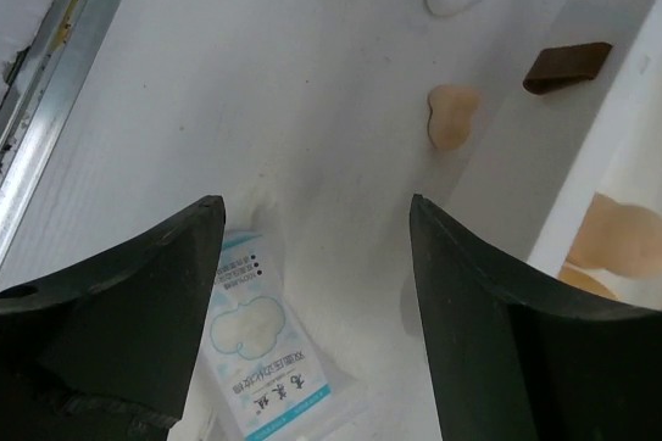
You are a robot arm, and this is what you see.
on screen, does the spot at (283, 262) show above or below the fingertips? below
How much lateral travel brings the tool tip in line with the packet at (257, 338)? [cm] 4.3 centimetres left
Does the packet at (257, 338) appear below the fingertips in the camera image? yes
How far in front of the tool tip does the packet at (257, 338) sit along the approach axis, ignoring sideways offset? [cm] ~1.8 centimetres
